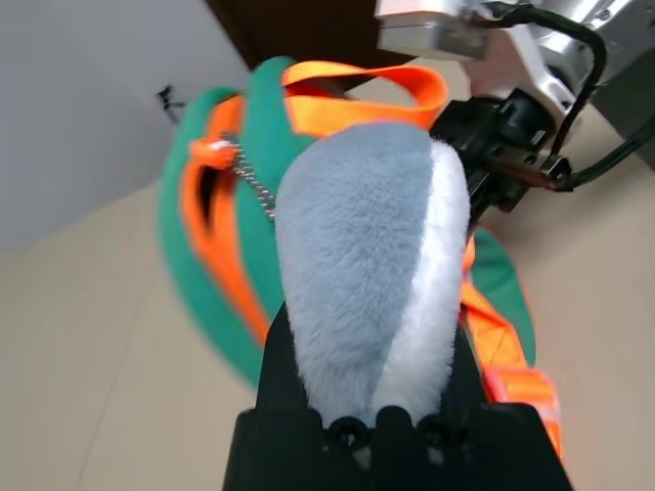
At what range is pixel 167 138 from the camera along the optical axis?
248.2 cm

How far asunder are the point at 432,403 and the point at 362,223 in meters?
0.038

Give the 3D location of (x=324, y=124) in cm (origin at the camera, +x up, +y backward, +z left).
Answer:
(5.3, -17.3, 0.1)

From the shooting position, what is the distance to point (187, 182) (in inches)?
6.05

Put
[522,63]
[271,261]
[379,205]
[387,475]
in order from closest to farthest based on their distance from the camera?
[387,475], [379,205], [271,261], [522,63]

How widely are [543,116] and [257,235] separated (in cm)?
16.8

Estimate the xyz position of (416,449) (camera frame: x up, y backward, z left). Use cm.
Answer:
(-3.1, -6.1, -1.3)

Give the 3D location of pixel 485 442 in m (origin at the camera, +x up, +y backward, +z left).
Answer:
(-0.030, -0.062, -0.024)

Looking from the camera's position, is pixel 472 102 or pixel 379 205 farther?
pixel 472 102

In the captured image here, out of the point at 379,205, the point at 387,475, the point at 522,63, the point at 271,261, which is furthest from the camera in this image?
the point at 522,63

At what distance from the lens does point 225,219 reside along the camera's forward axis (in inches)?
5.74

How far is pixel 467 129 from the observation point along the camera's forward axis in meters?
0.216

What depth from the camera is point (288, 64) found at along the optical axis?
7.42 inches

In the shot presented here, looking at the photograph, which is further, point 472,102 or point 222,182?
point 472,102

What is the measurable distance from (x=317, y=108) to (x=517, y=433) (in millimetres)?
145

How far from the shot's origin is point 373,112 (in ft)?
0.584

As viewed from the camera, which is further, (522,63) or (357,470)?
(522,63)

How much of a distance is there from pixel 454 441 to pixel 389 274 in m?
0.032

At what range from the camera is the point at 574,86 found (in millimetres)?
212

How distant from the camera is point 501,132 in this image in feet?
0.693

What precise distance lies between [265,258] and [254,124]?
0.178 feet

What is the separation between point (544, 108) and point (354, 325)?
7.53 inches

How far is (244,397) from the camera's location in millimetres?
375
